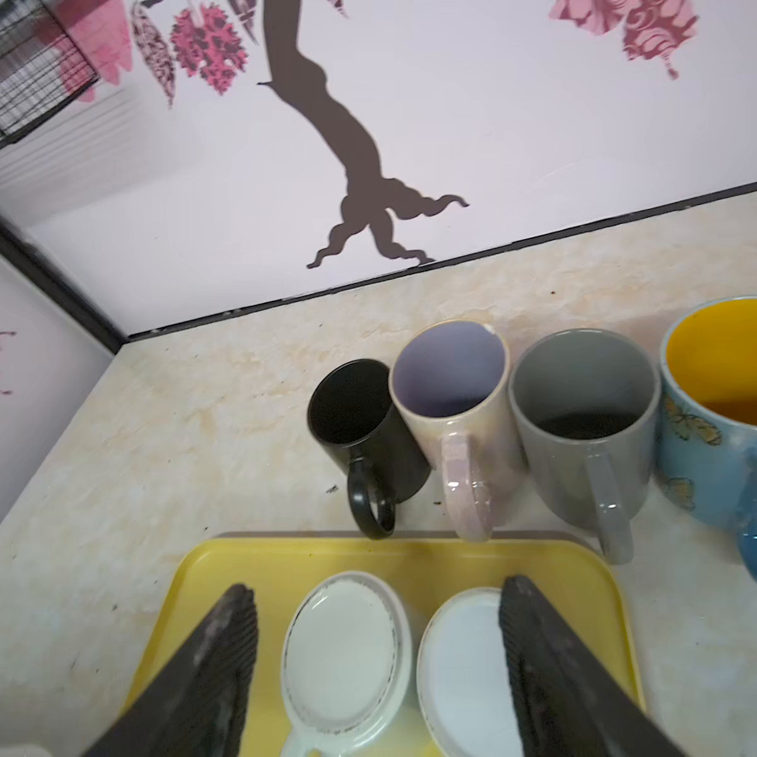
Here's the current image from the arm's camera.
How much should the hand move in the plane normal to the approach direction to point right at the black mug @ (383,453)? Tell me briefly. Go 0.9 cm right and 11.7 cm down.
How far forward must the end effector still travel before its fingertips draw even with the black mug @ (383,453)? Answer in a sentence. In the gripper's forward direction, the gap from the tips to the black mug @ (383,453) measures 19.7 cm.
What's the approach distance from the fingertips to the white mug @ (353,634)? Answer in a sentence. The forward offset of the white mug @ (353,634) from the gripper's fingertips along the gripper's axis is 8.8 cm.
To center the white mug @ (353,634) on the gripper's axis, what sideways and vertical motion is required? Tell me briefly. The gripper should go 1.1 cm left and 15.2 cm down.
